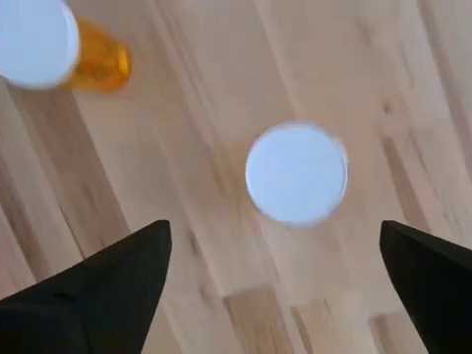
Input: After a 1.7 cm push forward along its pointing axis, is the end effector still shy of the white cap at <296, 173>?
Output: yes
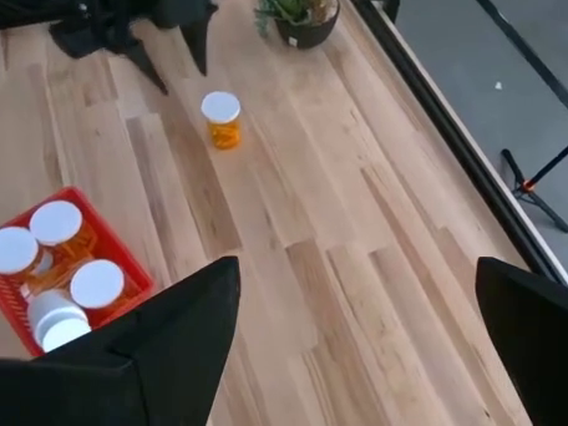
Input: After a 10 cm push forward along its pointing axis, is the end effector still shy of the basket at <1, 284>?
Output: yes
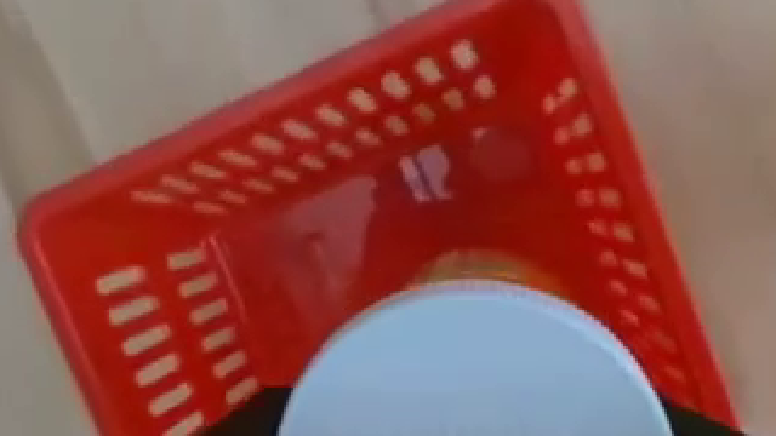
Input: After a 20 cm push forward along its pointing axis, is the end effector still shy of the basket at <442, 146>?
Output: no
